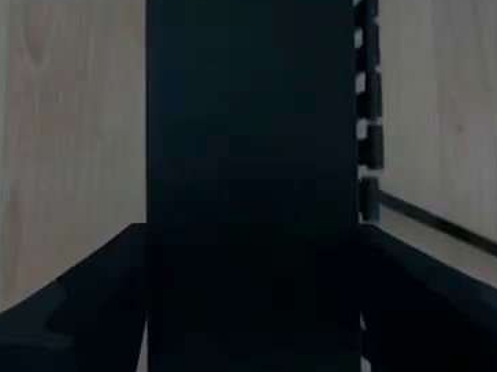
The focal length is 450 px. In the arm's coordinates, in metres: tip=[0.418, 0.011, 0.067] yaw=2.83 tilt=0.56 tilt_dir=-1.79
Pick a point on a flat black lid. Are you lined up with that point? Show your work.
Flat black lid: pixel (248, 122)
Spot straight below the gripper: (255, 240)
Error right in the picture ≈ -0.001 m
Error up in the picture ≈ 0.027 m
Picture right, in the arm's axes = (cos(yaw), sin(yaw)) = (cos(2.83), sin(2.83)) = (-0.952, 0.307)
Picture up, in the arm's axes = (-sin(yaw), cos(yaw)) = (-0.307, -0.952)
Move = error right × picture right + error up × picture up = -0.001 × (-0.952, 0.307) + 0.027 × (-0.307, -0.952) = (-0.007, -0.026) m
Target = tip + move = (0.418, 0.011) + (-0.007, -0.026) = (0.411, -0.015) m
Distance to move = √((-0.007)² + (-0.026)²) = 0.027 m
Lined up (within 0.02 m)? 0.027 ≥ 0.02, so no
